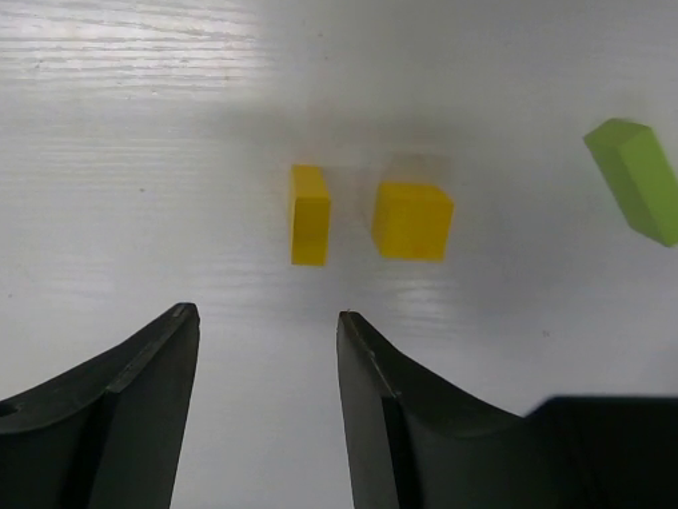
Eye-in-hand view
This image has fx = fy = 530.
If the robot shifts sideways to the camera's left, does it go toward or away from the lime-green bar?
Away from
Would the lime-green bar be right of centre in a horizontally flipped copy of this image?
No
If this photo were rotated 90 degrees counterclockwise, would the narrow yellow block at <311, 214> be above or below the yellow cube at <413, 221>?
Below
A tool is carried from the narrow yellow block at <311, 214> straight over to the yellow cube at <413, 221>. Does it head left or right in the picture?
Right
